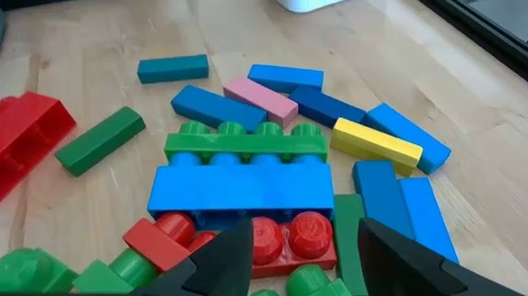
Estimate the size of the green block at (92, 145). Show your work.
True size ≈ 7.3 cm
Edge pixels: (64, 166), (137, 114)
Size in the image = √((137 - 64)² + (166 - 114)²) = 90 px
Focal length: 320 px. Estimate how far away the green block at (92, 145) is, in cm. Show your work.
Distance = focal length · true size / size in the image = 320 · 7.3 / 90 = 26.0 cm
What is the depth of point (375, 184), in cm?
24.0
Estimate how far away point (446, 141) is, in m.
0.28
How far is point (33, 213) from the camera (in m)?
0.25
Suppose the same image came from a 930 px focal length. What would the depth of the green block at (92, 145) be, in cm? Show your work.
Distance = focal length · true size / size in the image = 930 · 7.3 / 90 = 75.4 cm
